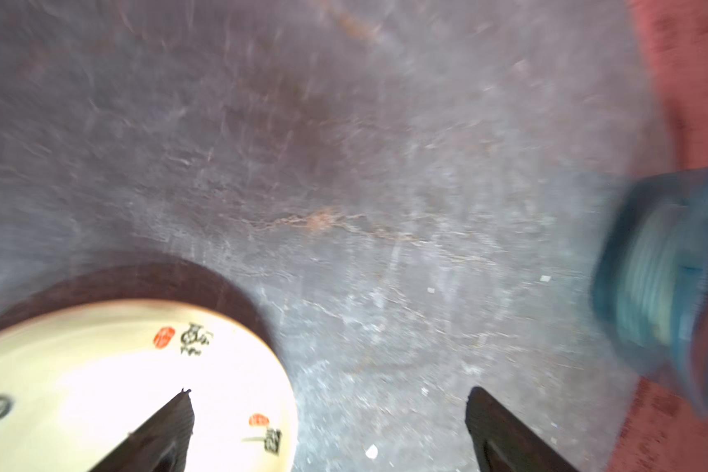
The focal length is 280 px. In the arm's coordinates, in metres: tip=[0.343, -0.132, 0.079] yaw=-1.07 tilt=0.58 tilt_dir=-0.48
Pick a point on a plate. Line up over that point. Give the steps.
Plate: pixel (108, 386)
Going straight down, the gripper lands at: (267, 325)
Error right in the picture ≈ -0.071 m
Error up in the picture ≈ -0.010 m
Picture right, in the arm's axes = (cos(yaw), sin(yaw)) = (cos(-1.07), sin(-1.07)) = (0.480, -0.877)
Picture up, in the arm's axes = (-sin(yaw), cos(yaw)) = (0.877, 0.480)
Move = error right · picture right + error up · picture up = -0.071 · (0.480, -0.877) + (-0.010) · (0.877, 0.480) = (-0.043, 0.057) m
New position = tip + move = (0.343, -0.132) + (-0.043, 0.057) = (0.300, -0.075) m
Distance to move = √((-0.043)² + 0.057²) = 0.071 m
Already lined up (within 0.02 m)? 0.071 ≥ 0.02, so no
